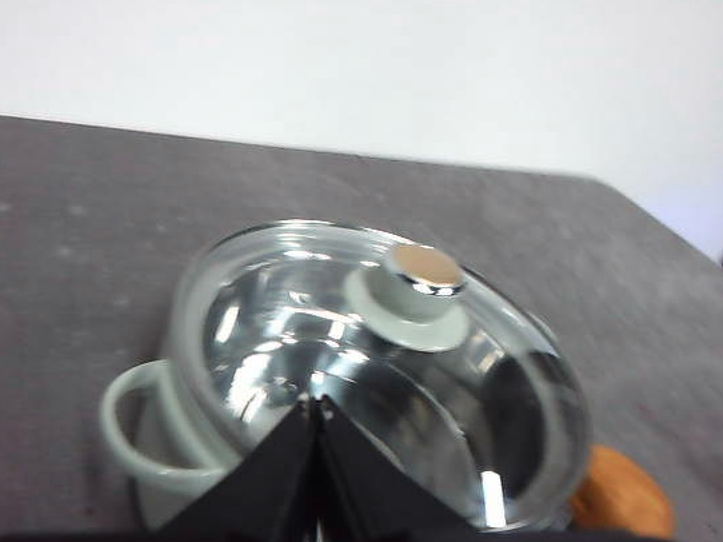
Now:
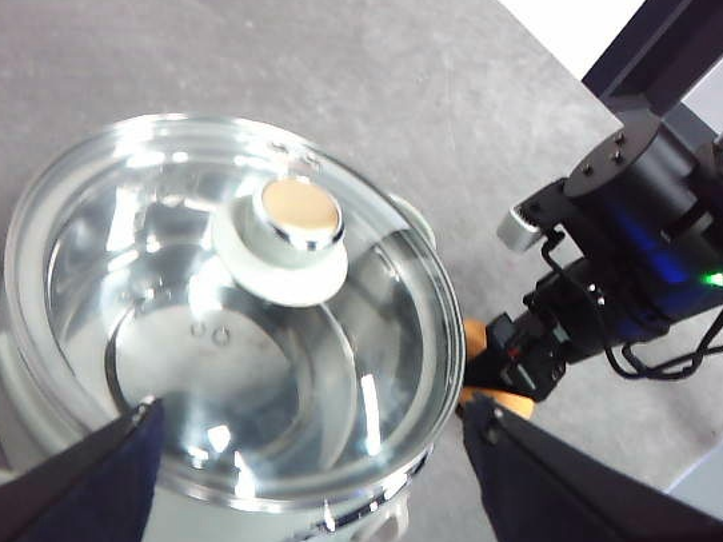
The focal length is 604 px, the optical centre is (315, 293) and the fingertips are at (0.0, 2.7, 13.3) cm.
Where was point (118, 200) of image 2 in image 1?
[267, 288]
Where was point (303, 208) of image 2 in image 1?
[427, 265]
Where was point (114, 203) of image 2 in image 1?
[263, 289]
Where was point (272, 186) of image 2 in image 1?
[401, 247]
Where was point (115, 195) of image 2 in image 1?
[265, 282]
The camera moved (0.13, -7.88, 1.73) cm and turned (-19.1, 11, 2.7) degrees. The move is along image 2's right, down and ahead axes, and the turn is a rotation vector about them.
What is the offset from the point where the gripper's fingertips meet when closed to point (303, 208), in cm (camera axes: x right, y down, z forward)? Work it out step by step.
In image 1: (427, 265)
Lens distortion: small
With the camera's turn undone = (427, 265) rotated by (19.1, -11, -2.7) degrees = (306, 51)
Parallax in y = 51 - 208 = -157 px
Pixels from centre = 51 - 293 = -242 px
Depth = (focal length * move down - pixels from centre * move ahead) / parallax = (604 * (-7.88) - (-242) * 1.73) / (-157) = (-4759.52 - (-418.66)) / (-157) = -4340.86 / (-157) = 27.6 cm
Right of the camera = (x - centre x) * depth / focal length = (303 - 315) * 27.6 / 604 = -0.5 cm
Down from the camera = (y - centre y) * depth / focal length = (208 - 293) * 27.6 / 604 = -3.9 cm
From the fingertips = (right, down, depth) - fingertips = (-0.5, -3.9, 27.6) - (0.0, 2.7, 13.3) = (-0.5, -6.6, 14.3) cm
If I closed now, would that point be between the fingertips? no
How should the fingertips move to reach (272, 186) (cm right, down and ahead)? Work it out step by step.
In image 1: (401, 247)
Lens distortion: small
With the camera's turn undone = (401, 247) rotated by (19.1, -11, -2.7) degrees = (278, 30)
Parallax in y = 30 - 186 = -156 px
Pixels from centre = 30 - 293 = -263 px
Depth = (focal length * move down - pixels from centre * move ahead) / parallax = (604 * (-7.88) - (-263) * 1.73) / (-156) = (-4759.52 - (-454.99)) / (-156) = -4304.53 / (-156) = 27.6 cm
Right of the camera = (x - centre x) * depth / focal length = (272 - 315) * 27.6 / 604 = -2.0 cm
Down from the camera = (y - centre y) * depth / focal length = (186 - 293) * 27.6 / 604 = -4.9 cm
From the fingertips = (right, down, depth) - fingertips = (-2.0, -4.9, 27.6) - (0.0, 2.7, 13.3) = (-2.0, -7.6, 14.3) cm
If I closed now, would that point be between the fingertips? no
